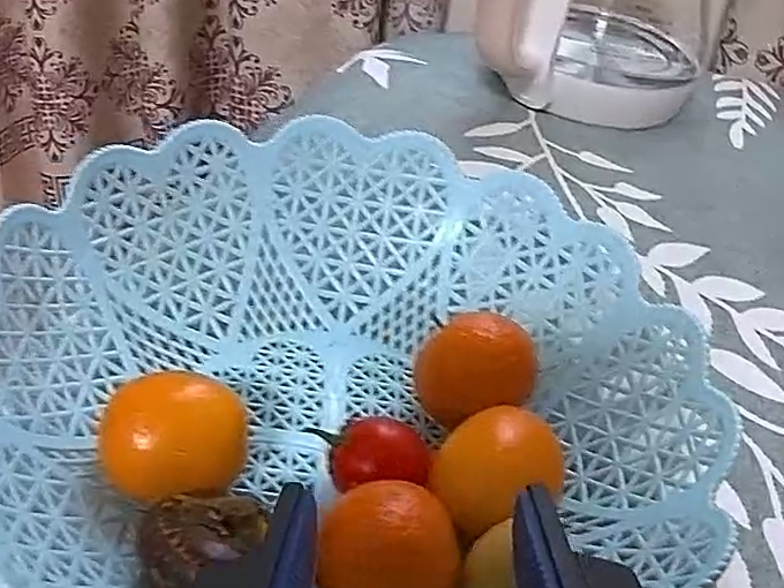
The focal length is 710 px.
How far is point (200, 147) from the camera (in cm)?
23.8
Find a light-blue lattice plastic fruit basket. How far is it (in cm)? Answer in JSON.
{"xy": [187, 265], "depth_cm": 23.9}
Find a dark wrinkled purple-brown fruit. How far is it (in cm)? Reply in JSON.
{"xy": [198, 536], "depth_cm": 14.9}
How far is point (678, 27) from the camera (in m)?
0.44
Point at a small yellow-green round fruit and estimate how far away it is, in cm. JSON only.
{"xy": [492, 571], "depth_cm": 15.8}
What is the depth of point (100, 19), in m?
0.69
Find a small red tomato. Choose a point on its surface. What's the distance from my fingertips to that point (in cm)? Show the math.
Where the fingertips would meet: at (407, 513), depth ≈ 13.1 cm
Small red tomato: at (379, 452), depth ≈ 18.6 cm
Forward = object depth - fingertip depth = 18.6 - 13.1 = 5.5 cm
Right of the fingertips ≈ -0.7 cm
Down from the fingertips ≈ -0.2 cm
Distance = √(forward² + right² + down²) = √(5.5² + (-0.7)² + (-0.2)²) = 5.5 cm
